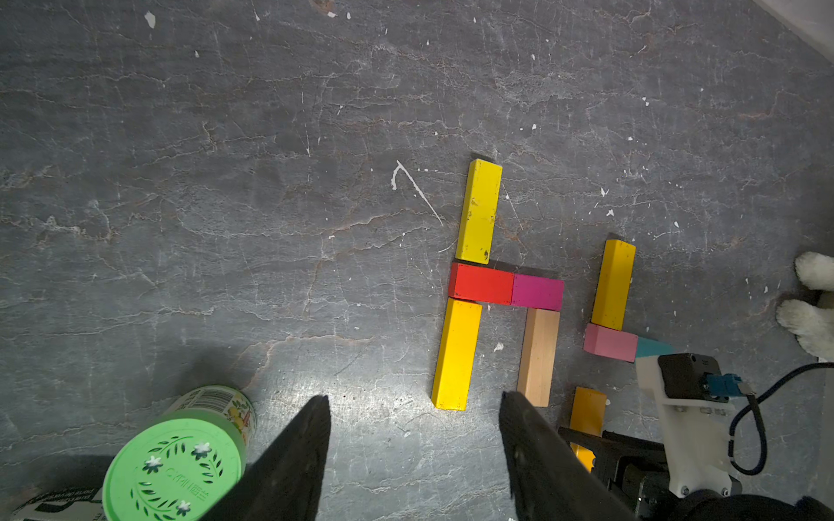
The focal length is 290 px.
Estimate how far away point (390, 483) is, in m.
0.255
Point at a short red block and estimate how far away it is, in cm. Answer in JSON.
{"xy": [482, 285], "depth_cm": 26.8}
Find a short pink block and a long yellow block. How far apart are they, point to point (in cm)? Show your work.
Short pink block: at (606, 342), depth ~ 31.2 cm
Long yellow block: at (456, 359), depth ~ 26.1 cm
Difference across the image ~ 16.8 cm
Depth difference = 31.2 - 26.1 = 5.1 cm
Distance = sqrt(difference across the image**2 + depth difference**2) = sqrt(16.8**2 + 5.1**2) = 17.6 cm
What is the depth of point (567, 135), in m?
0.318
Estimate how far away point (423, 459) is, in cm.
26.5
